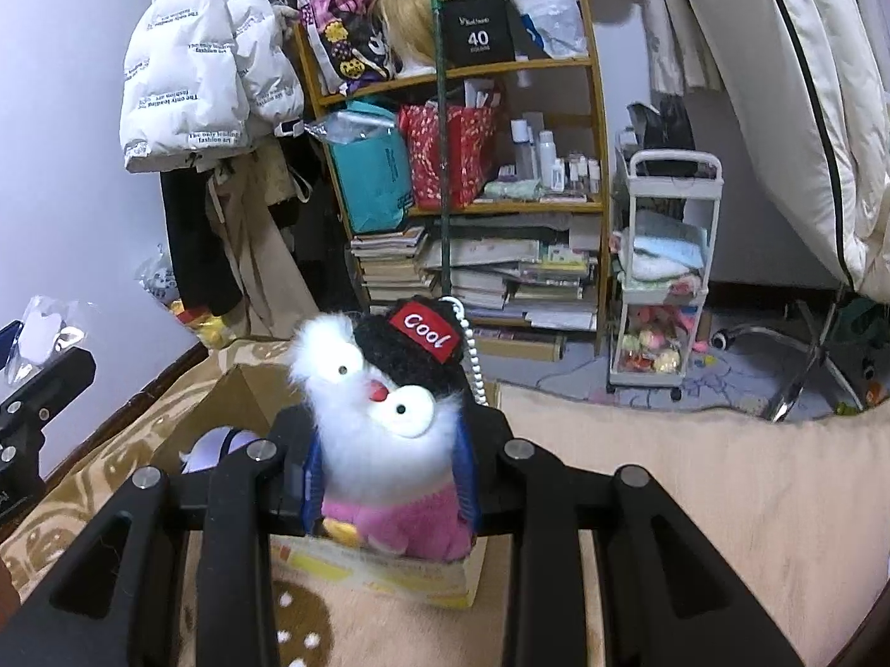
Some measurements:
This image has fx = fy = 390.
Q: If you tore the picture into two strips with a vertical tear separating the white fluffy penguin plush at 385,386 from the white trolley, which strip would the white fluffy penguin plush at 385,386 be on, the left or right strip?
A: Left.
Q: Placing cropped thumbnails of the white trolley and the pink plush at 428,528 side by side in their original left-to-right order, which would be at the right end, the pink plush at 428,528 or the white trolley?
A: The white trolley.
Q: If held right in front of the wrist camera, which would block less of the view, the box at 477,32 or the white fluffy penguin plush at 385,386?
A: The white fluffy penguin plush.
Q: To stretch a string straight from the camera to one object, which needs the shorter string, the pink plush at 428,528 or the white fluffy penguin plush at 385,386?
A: The white fluffy penguin plush.
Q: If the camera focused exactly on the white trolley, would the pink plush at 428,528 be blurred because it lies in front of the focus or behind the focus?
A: In front of the focus.
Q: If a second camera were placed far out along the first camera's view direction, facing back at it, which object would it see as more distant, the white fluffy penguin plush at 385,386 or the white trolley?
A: The white fluffy penguin plush.
